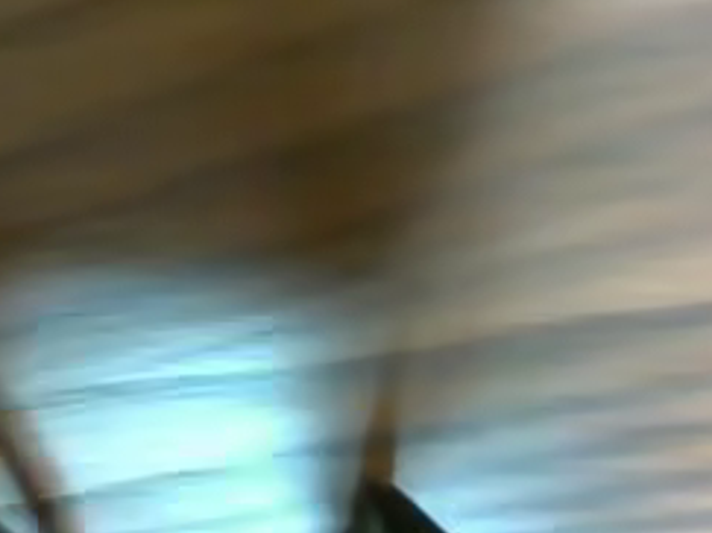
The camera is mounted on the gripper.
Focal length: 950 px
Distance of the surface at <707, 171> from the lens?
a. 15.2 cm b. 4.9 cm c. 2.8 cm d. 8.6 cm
d.
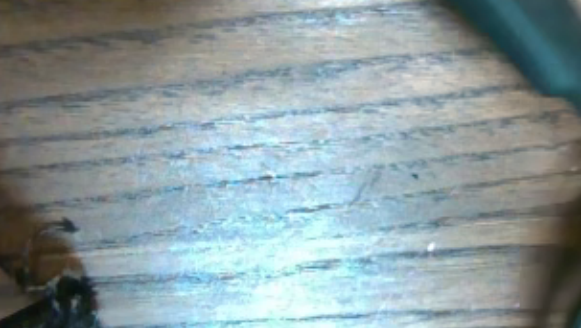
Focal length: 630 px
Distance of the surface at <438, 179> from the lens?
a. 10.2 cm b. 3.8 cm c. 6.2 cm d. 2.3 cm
a.
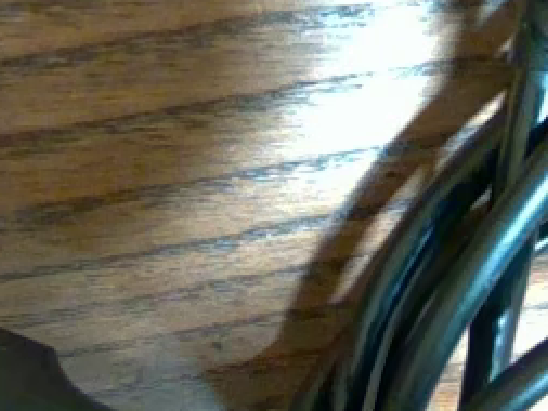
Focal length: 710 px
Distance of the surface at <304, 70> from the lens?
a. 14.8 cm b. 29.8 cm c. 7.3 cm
c.
